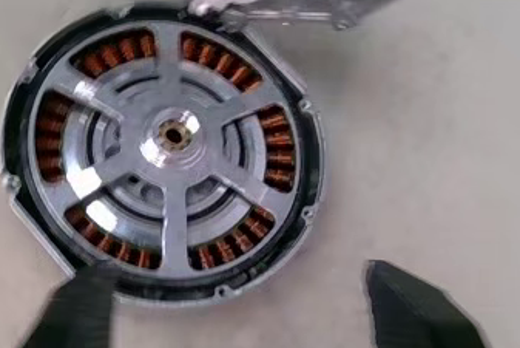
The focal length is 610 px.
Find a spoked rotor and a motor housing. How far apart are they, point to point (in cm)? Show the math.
Spoked rotor: pixel (173, 139), depth: about 17.4 cm
Motor housing: pixel (280, 149), depth: about 17.8 cm
Difference in the image plane: about 3.1 cm
Depth difference = 17.8 - 17.4 = 0.4 cm
Distance = sqrt(difference in the image plane^2 + depth difference^2) = sqrt(3.1^2 + 0.4^2) = 3.1 cm
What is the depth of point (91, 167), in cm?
16.8
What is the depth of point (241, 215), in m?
0.17
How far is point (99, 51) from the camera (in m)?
0.18
